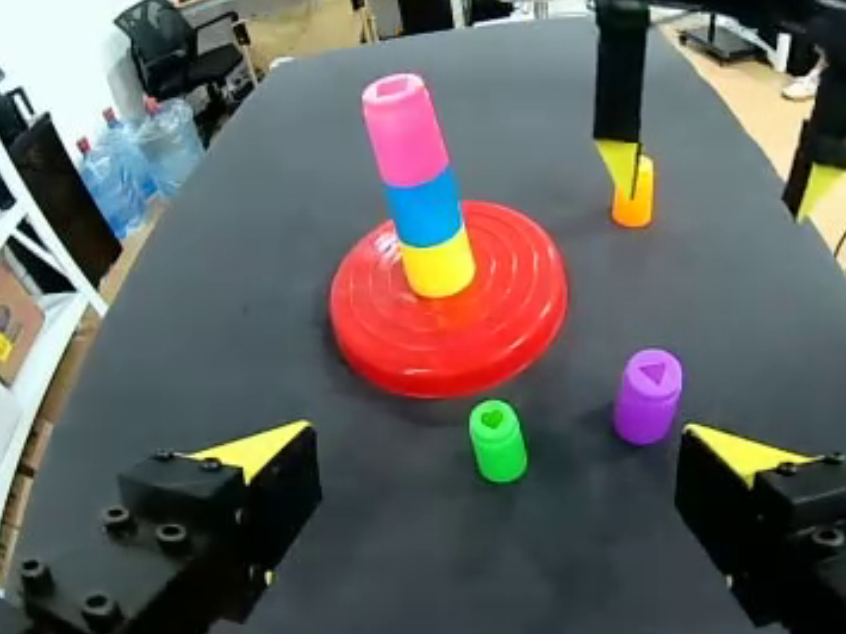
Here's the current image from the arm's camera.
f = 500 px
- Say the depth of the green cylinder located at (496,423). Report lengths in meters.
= 0.24
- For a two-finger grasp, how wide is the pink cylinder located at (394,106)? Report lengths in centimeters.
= 4
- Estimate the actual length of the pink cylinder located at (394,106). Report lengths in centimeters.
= 6
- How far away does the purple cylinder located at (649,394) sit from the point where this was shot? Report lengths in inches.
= 9
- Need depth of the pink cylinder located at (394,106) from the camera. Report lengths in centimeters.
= 25
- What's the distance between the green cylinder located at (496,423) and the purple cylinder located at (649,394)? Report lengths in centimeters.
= 8
